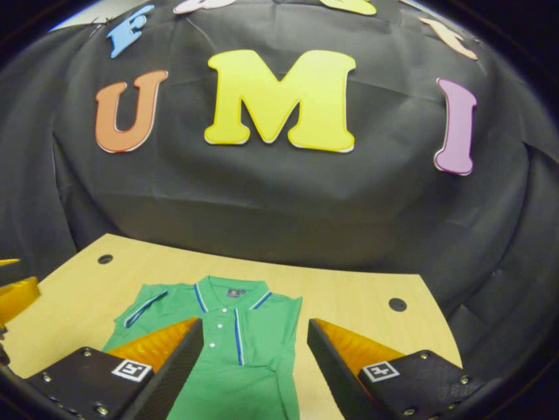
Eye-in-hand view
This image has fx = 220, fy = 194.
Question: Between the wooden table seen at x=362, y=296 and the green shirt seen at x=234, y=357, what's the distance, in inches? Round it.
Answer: roughly 14 inches

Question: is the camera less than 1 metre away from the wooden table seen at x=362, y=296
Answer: yes

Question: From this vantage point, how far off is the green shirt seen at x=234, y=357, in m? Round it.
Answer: roughly 0.28 metres

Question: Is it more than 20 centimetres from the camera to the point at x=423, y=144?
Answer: yes

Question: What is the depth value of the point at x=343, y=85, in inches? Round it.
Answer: roughly 16 inches

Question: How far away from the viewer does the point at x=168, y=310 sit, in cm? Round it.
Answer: roughly 37 centimetres

